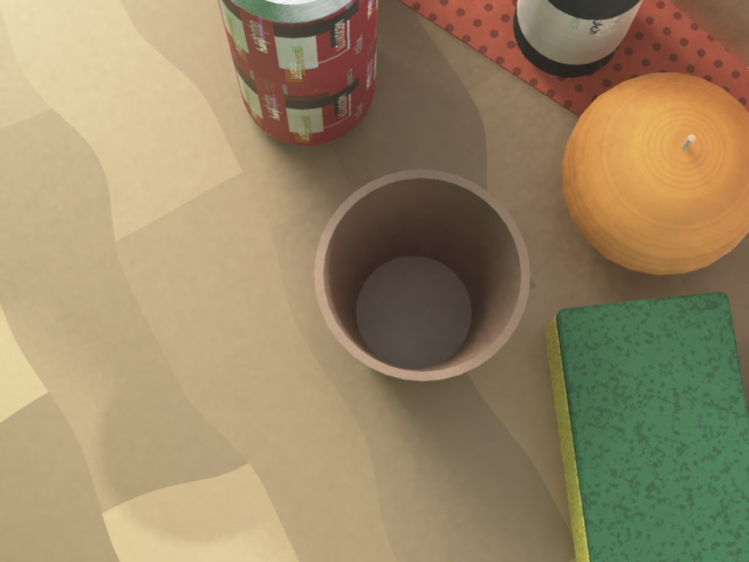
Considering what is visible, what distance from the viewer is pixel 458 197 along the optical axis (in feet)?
1.545

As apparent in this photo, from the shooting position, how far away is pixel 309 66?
0.453m

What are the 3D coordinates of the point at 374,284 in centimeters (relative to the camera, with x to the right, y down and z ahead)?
(0.0, 0.1, 52.8)

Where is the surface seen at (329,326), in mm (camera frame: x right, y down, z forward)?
(-15, 15, 452)

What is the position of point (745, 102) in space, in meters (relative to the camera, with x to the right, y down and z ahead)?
(0.147, -0.071, 0.547)

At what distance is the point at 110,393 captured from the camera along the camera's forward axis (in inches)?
20.58

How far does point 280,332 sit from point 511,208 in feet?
0.334

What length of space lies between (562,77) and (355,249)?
0.120 m

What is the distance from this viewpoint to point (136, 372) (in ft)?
1.720

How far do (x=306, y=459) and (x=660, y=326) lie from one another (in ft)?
0.457

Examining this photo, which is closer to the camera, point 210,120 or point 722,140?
point 722,140

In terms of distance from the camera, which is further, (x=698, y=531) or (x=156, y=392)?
(x=156, y=392)

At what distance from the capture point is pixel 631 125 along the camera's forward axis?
47.8 cm

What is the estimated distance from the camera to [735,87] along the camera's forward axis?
0.548m

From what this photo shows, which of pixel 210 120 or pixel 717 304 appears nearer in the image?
pixel 717 304

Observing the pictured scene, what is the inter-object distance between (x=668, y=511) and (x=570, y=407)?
49 mm

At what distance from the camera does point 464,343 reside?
0.519 meters

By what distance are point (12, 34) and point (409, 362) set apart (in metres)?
0.206

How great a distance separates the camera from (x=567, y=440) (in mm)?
499

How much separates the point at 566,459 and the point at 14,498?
0.205 m

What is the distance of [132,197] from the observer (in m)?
0.538
